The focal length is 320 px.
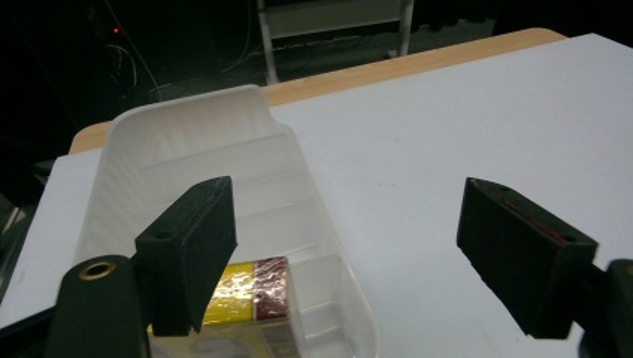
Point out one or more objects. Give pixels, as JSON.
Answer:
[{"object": "yellow-and-red packet", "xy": [241, 291]}]

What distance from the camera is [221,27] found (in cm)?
151.3

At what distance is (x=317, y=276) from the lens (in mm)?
204

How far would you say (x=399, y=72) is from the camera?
19.22 inches

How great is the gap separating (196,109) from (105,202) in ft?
0.353

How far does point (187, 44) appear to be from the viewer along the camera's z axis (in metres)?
1.363

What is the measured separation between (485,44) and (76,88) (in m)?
1.236

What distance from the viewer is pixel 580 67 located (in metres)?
0.446

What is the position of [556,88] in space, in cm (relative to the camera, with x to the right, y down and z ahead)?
(31.1, -11.6, 41.3)

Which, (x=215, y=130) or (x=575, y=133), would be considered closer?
(x=215, y=130)

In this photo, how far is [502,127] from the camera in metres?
0.363

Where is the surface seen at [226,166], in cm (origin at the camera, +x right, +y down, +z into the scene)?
(-7.6, -1.0, 27.8)

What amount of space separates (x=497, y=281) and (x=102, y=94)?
1.452m

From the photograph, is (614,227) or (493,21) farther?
(493,21)

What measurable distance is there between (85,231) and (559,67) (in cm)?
57.3

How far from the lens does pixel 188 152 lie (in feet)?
0.969

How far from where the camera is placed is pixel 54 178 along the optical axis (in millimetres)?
346

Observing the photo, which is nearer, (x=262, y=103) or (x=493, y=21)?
(x=262, y=103)
